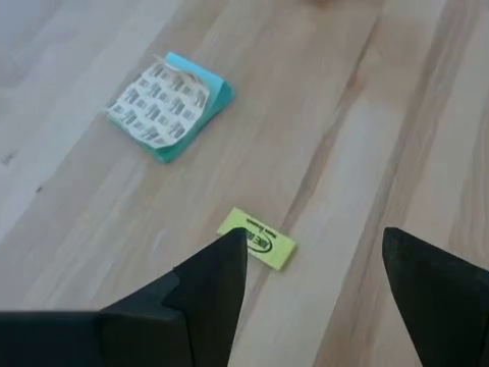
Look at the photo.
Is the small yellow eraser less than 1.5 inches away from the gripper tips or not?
No.
